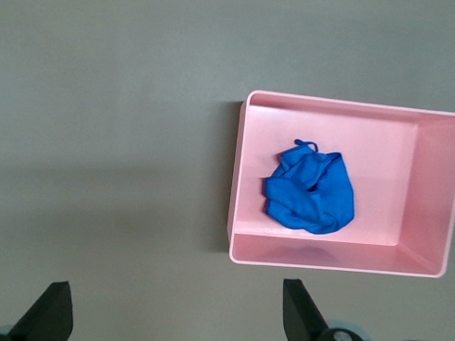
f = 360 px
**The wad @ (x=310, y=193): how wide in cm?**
around 14.5 cm

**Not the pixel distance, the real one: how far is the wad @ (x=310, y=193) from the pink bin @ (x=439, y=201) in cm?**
around 19.1 cm

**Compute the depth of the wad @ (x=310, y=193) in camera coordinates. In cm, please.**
around 57.4 cm

